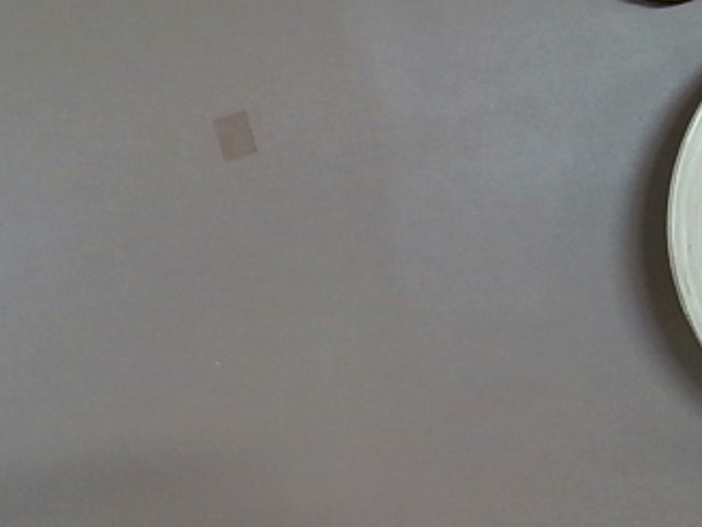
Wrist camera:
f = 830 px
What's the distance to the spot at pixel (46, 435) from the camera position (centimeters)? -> The depth is 57.1 cm.
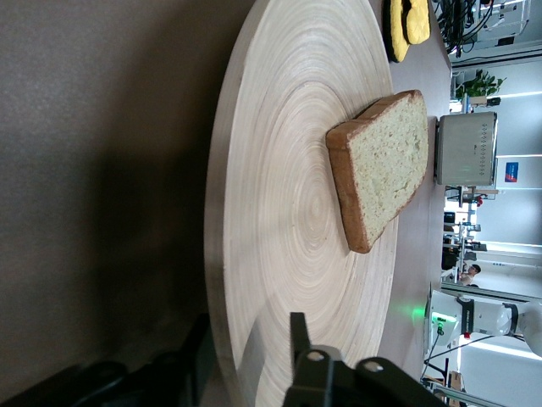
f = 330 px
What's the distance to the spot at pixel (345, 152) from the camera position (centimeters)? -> The depth is 24.8 cm.
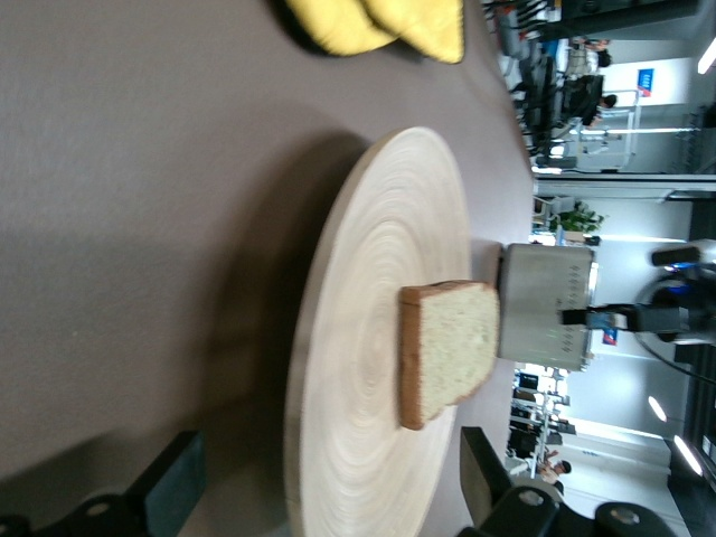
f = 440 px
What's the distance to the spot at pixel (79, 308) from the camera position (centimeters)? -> The depth is 12.9 cm.
